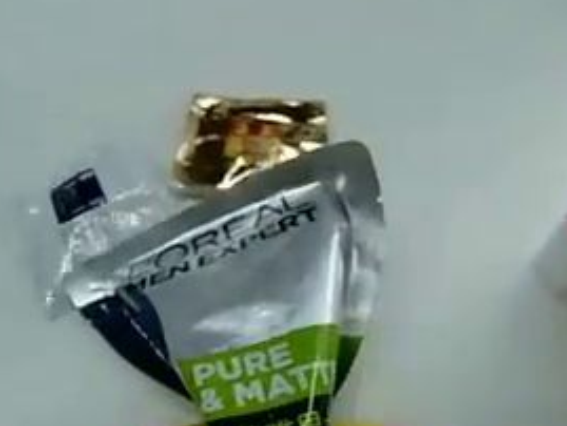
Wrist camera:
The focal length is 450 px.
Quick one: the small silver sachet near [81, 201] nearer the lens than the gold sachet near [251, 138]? yes
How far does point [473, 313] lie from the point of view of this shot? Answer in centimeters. Maybe 15.2 centimeters.
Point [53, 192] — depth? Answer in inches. I'd say 6.6 inches.
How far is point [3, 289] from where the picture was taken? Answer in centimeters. Roughly 14.2 centimeters.
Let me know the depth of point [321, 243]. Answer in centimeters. That's 12.4 centimeters.
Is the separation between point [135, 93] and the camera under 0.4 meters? yes
